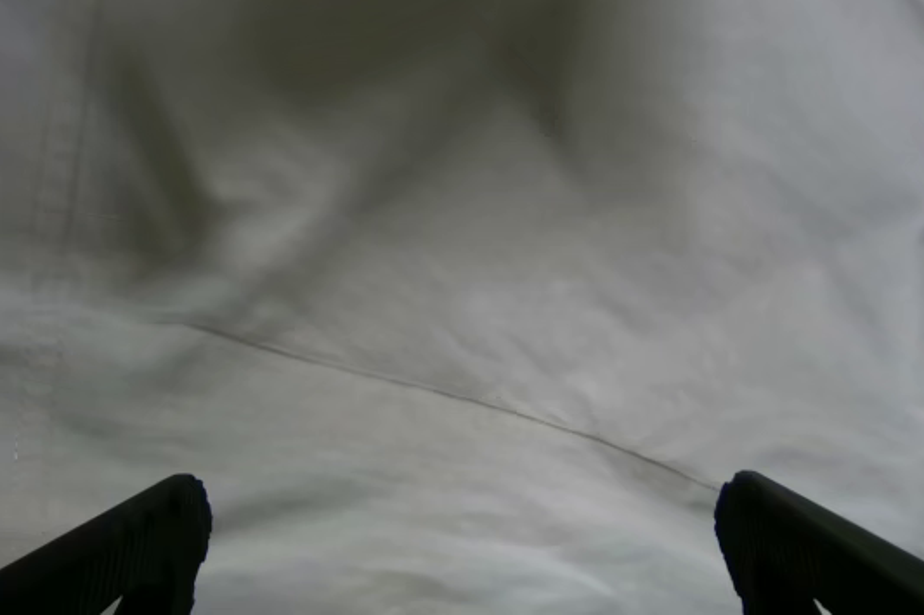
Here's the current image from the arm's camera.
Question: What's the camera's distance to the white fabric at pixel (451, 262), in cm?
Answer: 15.3 cm

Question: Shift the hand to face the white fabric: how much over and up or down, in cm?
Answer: Left: 0.3 cm, up: 1.5 cm

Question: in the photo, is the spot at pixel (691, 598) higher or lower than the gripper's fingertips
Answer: Lower

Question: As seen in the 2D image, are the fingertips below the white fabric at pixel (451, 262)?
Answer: Yes

